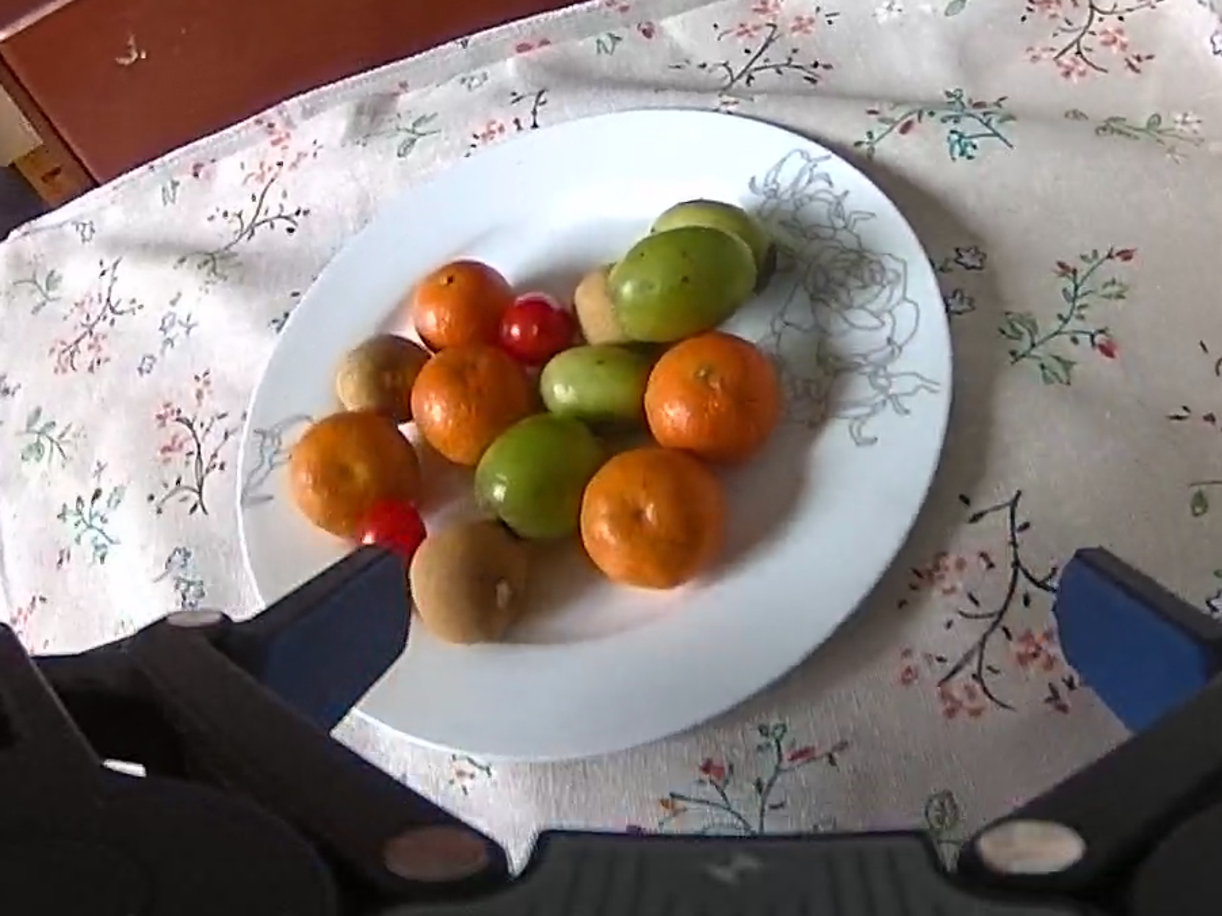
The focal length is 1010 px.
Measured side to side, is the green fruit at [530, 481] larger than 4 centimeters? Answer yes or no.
No.
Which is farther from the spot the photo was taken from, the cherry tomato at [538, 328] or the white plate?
The cherry tomato is further.
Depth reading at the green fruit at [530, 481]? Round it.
The camera is 23 centimeters from the green fruit at [530, 481].
